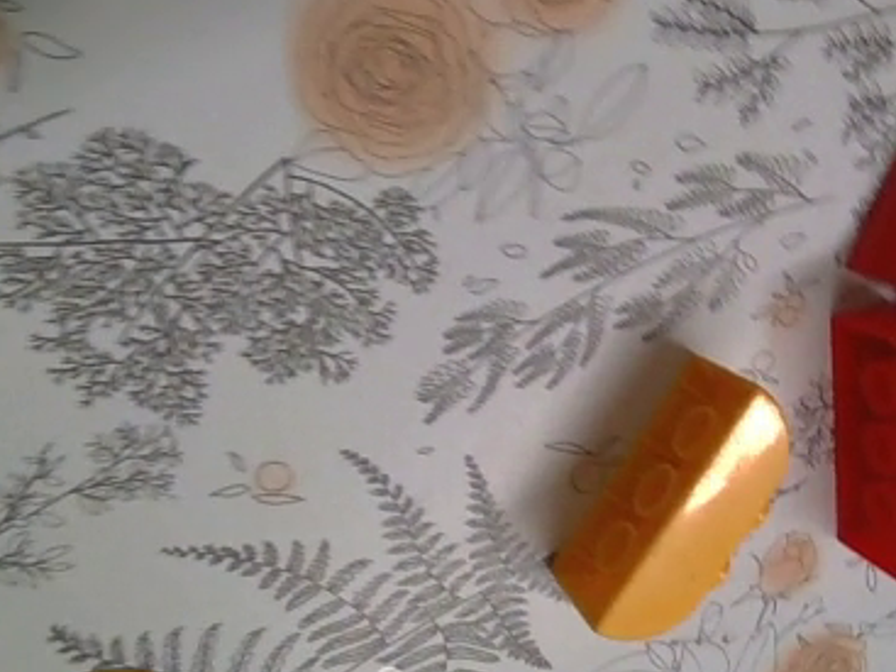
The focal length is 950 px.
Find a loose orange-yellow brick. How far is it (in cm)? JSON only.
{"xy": [667, 489], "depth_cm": 20.8}
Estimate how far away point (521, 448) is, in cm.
22.3
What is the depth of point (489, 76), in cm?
20.1
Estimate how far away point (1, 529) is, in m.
0.19
